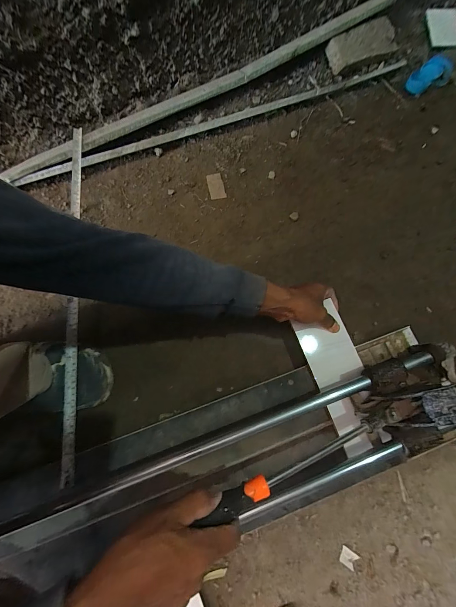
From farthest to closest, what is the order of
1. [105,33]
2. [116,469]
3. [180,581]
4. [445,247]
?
[445,247] → [105,33] → [116,469] → [180,581]

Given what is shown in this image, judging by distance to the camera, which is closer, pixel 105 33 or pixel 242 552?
pixel 242 552

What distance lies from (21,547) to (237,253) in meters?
0.605

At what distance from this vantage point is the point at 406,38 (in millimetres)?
752

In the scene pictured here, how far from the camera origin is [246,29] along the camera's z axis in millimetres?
615

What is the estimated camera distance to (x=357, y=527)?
1.479 feet

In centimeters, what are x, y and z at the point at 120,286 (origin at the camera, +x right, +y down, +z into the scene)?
(-11.4, -1.8, 28.5)

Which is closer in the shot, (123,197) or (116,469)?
(116,469)

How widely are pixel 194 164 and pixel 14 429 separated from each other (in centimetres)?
66.7

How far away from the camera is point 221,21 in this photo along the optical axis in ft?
1.891

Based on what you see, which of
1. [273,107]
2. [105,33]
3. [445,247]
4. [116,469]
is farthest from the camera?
[273,107]

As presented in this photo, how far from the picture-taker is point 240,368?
0.514 meters

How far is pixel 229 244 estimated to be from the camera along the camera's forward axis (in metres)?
0.591

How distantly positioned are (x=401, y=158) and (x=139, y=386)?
2.717 feet

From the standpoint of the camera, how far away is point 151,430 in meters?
0.447

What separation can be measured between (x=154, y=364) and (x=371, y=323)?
1.450 feet

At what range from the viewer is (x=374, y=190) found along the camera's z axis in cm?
65.4

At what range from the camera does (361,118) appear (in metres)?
0.705

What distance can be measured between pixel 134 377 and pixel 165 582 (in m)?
0.322

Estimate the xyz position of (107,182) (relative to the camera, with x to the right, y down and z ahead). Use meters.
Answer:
(-0.283, -0.286, 0.633)

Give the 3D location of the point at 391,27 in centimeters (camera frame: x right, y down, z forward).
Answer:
(44.8, -75.6, 73.5)

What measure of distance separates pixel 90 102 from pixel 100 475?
747mm

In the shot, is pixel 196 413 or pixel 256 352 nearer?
pixel 196 413
